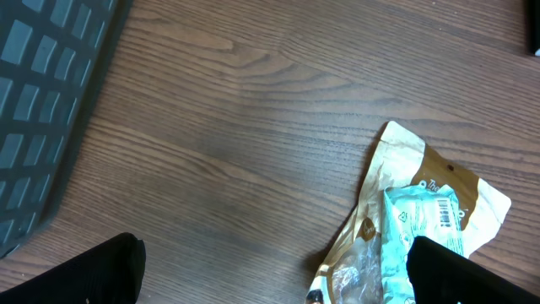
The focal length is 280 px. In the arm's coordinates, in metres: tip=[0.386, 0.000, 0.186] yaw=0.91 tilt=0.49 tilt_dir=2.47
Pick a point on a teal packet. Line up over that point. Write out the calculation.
Teal packet: pixel (430, 220)
Where the gripper would land: (269, 190)
Offset right in the image ≈ 0.141 m
Offset up in the image ≈ -0.021 m
Image right, in the arm's axes = (cos(yaw), sin(yaw)) = (cos(0.91), sin(0.91)) = (0.614, 0.790)
Image up, in the arm's axes = (-sin(yaw), cos(yaw)) = (-0.790, 0.614)
Move = offset right * image right + offset up * image up = 0.141 * (0.614, 0.790) + (-0.021) * (-0.790, 0.614) = (0.103, 0.098) m
New position = tip + move = (0.386, 0.000) + (0.103, 0.098) = (0.489, 0.098) m
Length of the move = sqrt(0.103^2 + 0.098^2) = 0.142 m
Already lined up (within 0.02 m)? 0.142 >= 0.02, so no
